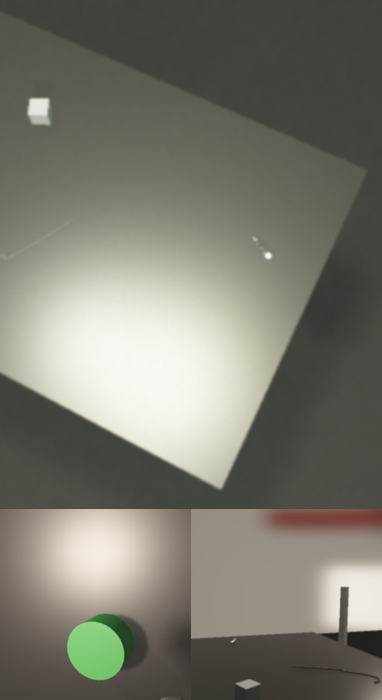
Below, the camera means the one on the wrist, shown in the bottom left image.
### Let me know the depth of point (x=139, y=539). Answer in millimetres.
235 millimeters

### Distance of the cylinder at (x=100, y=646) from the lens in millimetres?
232 millimeters

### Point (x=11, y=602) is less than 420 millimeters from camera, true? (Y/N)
Y

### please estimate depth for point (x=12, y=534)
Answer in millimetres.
274 millimeters

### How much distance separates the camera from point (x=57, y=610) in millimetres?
271 millimeters

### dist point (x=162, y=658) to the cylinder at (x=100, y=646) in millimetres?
51 millimeters

